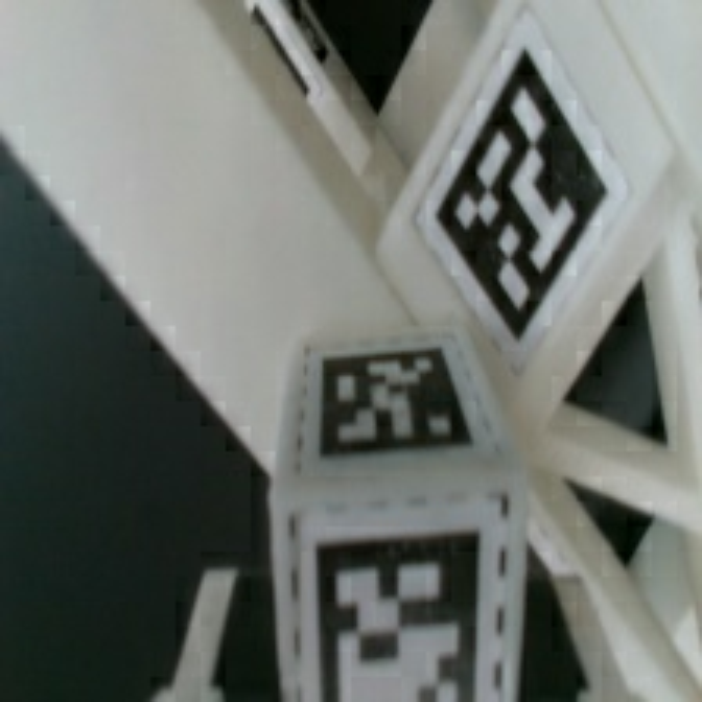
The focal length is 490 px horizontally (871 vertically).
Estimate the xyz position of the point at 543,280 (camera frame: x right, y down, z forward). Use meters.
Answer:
(0.032, -0.006, 0.086)

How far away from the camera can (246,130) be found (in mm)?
84

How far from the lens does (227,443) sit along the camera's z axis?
0.202m

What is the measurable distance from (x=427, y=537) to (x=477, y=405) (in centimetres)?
1.4

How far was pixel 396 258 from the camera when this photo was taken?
0.086 meters

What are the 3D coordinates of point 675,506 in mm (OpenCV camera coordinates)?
(65, 18, 102)

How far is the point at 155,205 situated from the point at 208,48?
0.060 feet

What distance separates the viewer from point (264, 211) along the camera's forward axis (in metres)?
0.087

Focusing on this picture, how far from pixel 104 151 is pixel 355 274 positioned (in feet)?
0.147

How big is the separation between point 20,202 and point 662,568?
254mm

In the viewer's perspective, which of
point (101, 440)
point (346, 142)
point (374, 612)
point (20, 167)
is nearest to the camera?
point (374, 612)

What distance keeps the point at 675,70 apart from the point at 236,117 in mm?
71

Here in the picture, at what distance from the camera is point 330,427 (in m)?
0.066

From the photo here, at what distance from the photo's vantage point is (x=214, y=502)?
0.684 ft

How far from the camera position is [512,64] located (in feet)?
0.257

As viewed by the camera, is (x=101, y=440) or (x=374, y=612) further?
(x=101, y=440)

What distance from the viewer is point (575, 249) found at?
8.4 centimetres

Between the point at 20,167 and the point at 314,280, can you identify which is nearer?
the point at 314,280

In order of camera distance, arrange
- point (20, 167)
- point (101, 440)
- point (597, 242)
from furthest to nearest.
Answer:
point (101, 440)
point (20, 167)
point (597, 242)

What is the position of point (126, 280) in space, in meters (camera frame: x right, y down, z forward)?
(-0.041, -0.007, 0.090)

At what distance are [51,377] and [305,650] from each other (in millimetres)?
181

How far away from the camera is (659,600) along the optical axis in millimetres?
185
